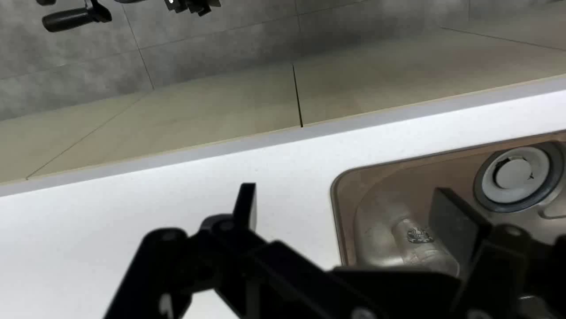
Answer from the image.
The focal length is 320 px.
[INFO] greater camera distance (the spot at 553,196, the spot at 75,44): spot at 75,44
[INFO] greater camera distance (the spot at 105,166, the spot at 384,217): spot at 384,217
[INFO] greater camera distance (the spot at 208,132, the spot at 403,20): spot at 403,20
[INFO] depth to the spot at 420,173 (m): 0.68
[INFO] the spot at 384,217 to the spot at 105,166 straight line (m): 0.56
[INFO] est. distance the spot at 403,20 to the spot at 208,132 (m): 0.88
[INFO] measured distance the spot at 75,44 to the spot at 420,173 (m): 1.23
